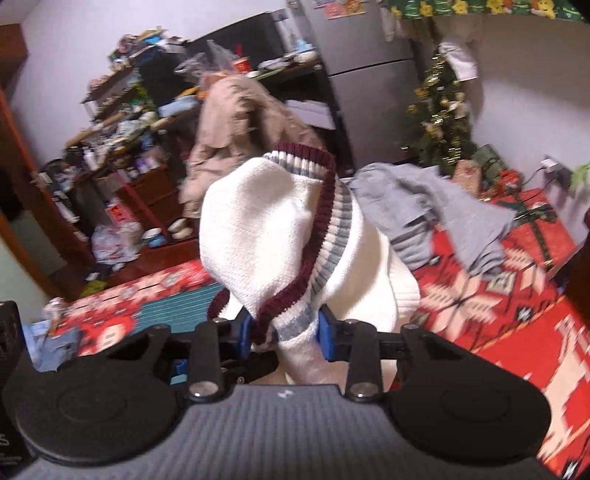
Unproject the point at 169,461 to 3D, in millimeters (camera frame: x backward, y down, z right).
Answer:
(-33, 38, -20)

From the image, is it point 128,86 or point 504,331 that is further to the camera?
point 128,86

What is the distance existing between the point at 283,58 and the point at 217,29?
1.943 ft

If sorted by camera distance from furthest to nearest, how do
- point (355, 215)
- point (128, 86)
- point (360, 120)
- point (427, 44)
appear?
point (128, 86) → point (360, 120) → point (427, 44) → point (355, 215)

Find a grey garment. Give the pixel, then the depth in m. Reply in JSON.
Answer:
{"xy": [428, 211], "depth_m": 0.311}

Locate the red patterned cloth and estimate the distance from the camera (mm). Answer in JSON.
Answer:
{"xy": [490, 295], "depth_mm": 228}

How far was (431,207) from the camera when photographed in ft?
1.025

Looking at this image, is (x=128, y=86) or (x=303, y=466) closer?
(x=303, y=466)

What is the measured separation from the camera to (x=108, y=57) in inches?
53.23

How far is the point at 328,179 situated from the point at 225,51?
163.1 centimetres

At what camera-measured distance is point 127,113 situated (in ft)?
5.234

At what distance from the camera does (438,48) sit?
0.829m

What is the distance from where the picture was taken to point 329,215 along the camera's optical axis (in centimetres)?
13.5

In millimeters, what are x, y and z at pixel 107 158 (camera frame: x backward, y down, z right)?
(-1533, -583, -1215)

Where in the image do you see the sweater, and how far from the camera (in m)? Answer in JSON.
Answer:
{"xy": [254, 229], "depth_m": 0.121}

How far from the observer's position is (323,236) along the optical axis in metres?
0.132

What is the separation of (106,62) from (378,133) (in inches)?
79.07

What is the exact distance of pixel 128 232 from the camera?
1.822m

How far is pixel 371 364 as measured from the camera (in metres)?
0.067
